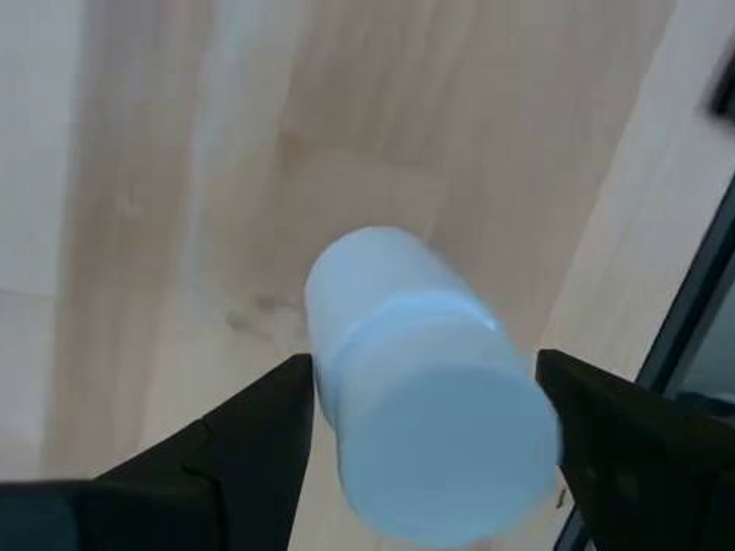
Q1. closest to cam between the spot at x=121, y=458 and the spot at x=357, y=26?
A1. spot at x=357, y=26

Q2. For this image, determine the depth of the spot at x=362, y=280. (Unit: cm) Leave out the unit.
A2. 10.0

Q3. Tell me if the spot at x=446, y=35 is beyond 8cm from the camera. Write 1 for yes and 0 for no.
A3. 1

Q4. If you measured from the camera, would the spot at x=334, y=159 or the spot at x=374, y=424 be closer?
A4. spot at x=374, y=424

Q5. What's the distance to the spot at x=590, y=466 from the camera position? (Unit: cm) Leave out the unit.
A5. 8.3

